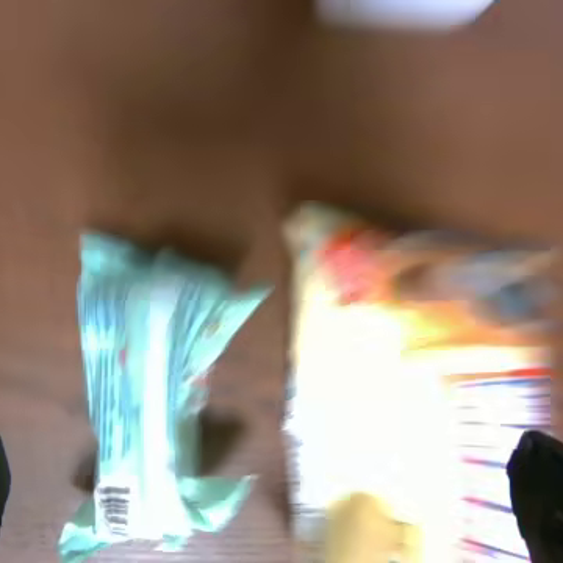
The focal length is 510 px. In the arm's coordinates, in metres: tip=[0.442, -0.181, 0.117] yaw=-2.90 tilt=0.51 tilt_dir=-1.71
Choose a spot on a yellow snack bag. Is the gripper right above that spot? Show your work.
Yellow snack bag: at (423, 390)
Spot straight below the gripper: (198, 377)
Error right in the image ~ 0.082 m
Error up in the image ~ -0.004 m
Image right, in the arm's axes = (cos(yaw), sin(yaw)) = (cos(-2.90), sin(-2.90)) = (-0.971, -0.239)
Image up, in the arm's axes = (-sin(yaw), cos(yaw)) = (0.239, -0.971)
Move = error right * image right + error up * image up = 0.082 * (-0.971, -0.239) + (-0.004) * (0.239, -0.971) = (-0.081, -0.016) m
Target = tip + move = (0.442, -0.181) + (-0.081, -0.016) = (0.361, -0.197) m
Length of the move = sqrt((-0.081)**2 + (-0.016)**2) = 0.083 m
Lined up (within 0.02 m)? 0.083 >= 0.02, so no
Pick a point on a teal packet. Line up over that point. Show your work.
Teal packet: at (147, 398)
Spot straight below the gripper: (198, 377)
Error right in the image ~ -0.018 m
Error up in the image ~ -0.006 m
Image right, in the arm's axes = (cos(yaw), sin(yaw)) = (cos(-2.90), sin(-2.90)) = (-0.971, -0.239)
Image up, in the arm's axes = (-sin(yaw), cos(yaw)) = (0.239, -0.971)
Move = error right * image right + error up * image up = -0.018 * (-0.971, -0.239) + (-0.006) * (0.239, -0.971) = (0.016, 0.010) m
Target = tip + move = (0.442, -0.181) + (0.016, 0.010) = (0.458, -0.171) m
Length of the move = sqrt(0.016**2 + 0.010**2) = 0.019 m
Already lined up (within 0.02 m)? 0.019 < 0.02, so yes
